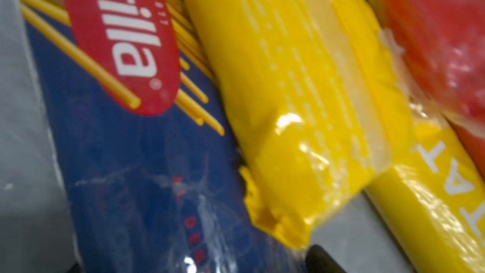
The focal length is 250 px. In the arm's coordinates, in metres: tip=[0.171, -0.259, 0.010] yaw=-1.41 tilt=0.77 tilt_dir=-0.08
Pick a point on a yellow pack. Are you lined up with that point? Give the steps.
Yellow pack: pixel (285, 23)
Going straight down, the gripper lands at: (201, 256)
Offset right in the image ≈ 0.015 m
Offset up in the image ≈ 0.069 m
Image right, in the arm's axes = (cos(yaw), sin(yaw)) = (cos(-1.41), sin(-1.41)) = (0.160, -0.987)
Image up, in the arm's axes = (-sin(yaw), cos(yaw)) = (0.987, 0.160)
Move = offset right × image right + offset up × image up = 0.015 × (0.160, -0.987) + 0.069 × (0.987, 0.160) = (0.071, -0.004) m
Goal = tip + move = (0.171, -0.259) + (0.071, -0.004) = (0.242, -0.263) m
Length of the move = √(0.071² + (-0.004)²) = 0.071 m
Lined up (within 0.02 m)? 0.071 ≥ 0.02, so no
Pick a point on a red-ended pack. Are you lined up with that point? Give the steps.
Red-ended pack: pixel (481, 58)
Going straight down, the gripper lands at: (201, 256)
Offset right in the image ≈ 0.071 m
Offset up in the image ≈ 0.058 m
Image right, in the arm's axes = (cos(yaw), sin(yaw)) = (cos(-1.41), sin(-1.41)) = (0.160, -0.987)
Image up, in the arm's axes = (-sin(yaw), cos(yaw)) = (0.987, 0.160)
Move = offset right × image right + offset up × image up = 0.071 × (0.160, -0.987) + 0.058 × (0.987, 0.160) = (0.069, -0.061) m
Goal = tip + move = (0.171, -0.259) + (0.069, -0.061) = (0.240, -0.320) m
Length of the move = √(0.069² + (-0.061)²) = 0.092 m
Lined up (within 0.02 m)? 0.092 ≥ 0.02, so no
